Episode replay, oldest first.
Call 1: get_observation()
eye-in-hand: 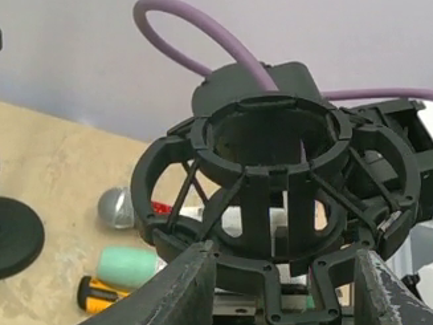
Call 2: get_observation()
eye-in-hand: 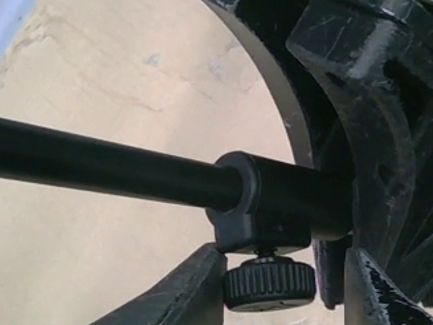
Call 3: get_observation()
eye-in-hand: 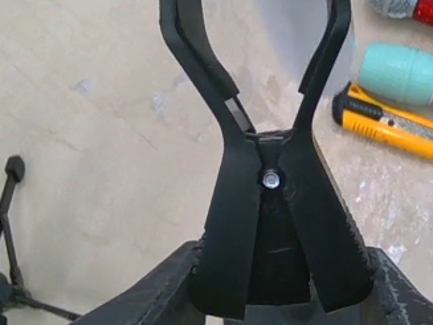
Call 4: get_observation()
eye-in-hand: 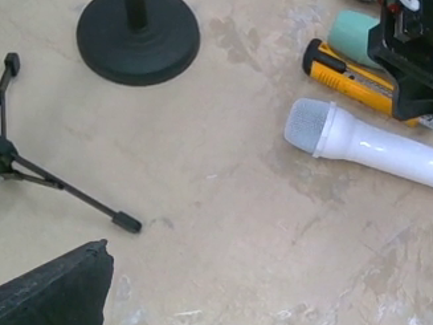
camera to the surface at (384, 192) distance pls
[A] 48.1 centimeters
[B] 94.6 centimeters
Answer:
[A]
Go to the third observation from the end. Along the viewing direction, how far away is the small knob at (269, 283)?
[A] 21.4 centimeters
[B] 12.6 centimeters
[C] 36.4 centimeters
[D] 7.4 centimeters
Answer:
[B]
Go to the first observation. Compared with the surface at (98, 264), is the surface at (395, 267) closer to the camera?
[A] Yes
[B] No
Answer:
[B]
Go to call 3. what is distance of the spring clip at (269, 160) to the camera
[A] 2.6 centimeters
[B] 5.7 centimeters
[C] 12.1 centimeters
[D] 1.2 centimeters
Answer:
[C]
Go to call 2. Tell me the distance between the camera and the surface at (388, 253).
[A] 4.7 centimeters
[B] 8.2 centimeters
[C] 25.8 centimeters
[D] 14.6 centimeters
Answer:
[D]
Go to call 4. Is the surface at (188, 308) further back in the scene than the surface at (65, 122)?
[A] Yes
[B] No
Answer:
[B]
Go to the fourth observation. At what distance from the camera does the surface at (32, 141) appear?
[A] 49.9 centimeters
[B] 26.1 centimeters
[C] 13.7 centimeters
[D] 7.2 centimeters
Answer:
[A]
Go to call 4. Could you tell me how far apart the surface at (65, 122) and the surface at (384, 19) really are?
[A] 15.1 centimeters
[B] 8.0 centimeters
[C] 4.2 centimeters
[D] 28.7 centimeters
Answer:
[D]
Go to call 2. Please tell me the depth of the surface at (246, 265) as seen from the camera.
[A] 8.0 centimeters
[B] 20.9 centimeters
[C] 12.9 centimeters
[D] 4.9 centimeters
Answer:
[C]
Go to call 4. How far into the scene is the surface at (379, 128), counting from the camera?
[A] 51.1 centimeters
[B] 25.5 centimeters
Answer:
[A]
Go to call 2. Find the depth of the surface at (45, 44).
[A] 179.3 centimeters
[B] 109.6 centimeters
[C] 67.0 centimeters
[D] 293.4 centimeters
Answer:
[C]
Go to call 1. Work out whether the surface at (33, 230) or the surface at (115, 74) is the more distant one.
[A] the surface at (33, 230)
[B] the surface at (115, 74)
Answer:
[B]
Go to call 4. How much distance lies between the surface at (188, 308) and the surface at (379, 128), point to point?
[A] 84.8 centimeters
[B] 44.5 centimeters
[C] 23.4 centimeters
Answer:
[C]
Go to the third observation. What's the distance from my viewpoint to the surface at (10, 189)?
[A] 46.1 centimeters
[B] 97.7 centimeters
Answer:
[A]
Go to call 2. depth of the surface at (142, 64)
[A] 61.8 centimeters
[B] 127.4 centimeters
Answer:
[A]
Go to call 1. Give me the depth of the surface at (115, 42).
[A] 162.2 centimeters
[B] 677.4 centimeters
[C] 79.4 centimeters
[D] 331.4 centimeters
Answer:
[C]
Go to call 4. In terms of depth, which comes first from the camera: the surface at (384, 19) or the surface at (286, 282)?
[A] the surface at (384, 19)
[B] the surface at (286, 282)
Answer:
[A]
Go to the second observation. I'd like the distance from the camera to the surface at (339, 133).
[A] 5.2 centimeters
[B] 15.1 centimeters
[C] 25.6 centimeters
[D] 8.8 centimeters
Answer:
[B]
